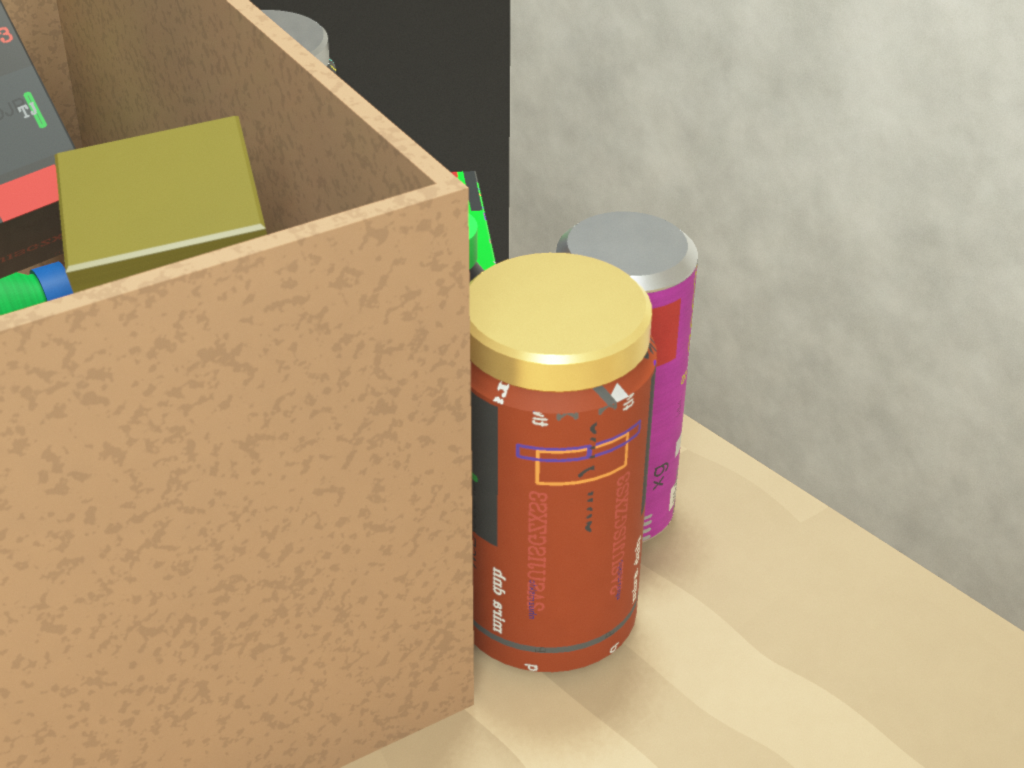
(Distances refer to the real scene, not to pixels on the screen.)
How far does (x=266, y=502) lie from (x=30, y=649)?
7.9cm

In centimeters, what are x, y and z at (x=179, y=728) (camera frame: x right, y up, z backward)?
(-10.6, -11.0, -50.3)

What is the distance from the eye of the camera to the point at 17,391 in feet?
1.32

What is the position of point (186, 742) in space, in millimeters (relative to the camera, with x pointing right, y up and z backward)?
(-105, -116, -508)

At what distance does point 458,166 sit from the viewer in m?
2.31

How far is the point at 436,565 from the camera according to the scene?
0.53 metres

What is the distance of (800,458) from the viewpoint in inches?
45.97

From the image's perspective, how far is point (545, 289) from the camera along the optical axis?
534 millimetres

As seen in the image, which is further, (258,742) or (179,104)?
(179,104)

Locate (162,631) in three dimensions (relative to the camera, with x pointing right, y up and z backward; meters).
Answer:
(-0.106, -0.075, -0.476)

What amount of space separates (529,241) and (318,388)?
869 millimetres

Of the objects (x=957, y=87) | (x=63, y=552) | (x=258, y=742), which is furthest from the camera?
(x=957, y=87)

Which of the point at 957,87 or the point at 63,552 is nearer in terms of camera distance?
the point at 63,552

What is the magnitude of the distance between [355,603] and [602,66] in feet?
2.36

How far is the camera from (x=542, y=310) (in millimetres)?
524

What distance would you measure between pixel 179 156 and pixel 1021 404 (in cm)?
66.7

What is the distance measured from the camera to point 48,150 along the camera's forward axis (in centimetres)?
54.3

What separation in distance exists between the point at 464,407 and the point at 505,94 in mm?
2050

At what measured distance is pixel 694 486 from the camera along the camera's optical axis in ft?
2.23

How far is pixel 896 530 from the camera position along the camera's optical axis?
3.677 feet

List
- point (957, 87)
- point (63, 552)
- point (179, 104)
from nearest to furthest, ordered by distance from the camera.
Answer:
point (63, 552), point (179, 104), point (957, 87)

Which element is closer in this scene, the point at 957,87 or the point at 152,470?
the point at 152,470

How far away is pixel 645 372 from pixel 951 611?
7.29 inches
